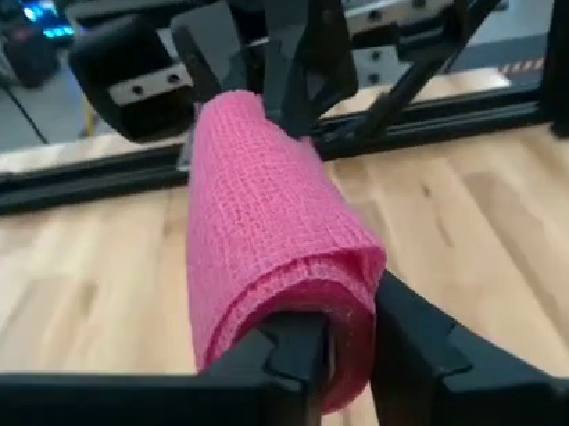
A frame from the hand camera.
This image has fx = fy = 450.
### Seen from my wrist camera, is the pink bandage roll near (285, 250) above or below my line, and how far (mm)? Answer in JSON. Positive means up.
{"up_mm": 21}

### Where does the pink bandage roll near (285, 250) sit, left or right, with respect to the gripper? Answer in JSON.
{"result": "left"}

